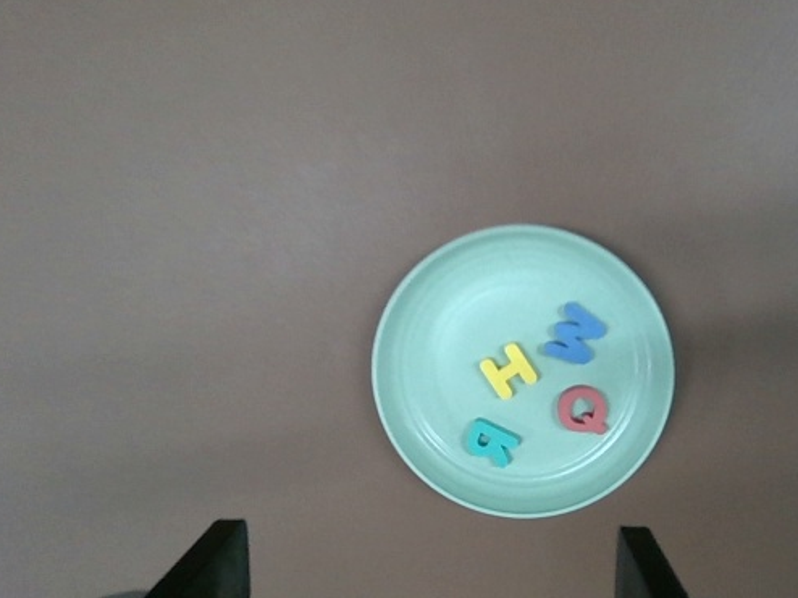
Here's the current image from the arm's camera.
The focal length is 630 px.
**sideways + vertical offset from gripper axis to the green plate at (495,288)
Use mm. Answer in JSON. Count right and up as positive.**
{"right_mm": 25, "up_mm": 60}

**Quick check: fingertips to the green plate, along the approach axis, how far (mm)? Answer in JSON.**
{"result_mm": 274}

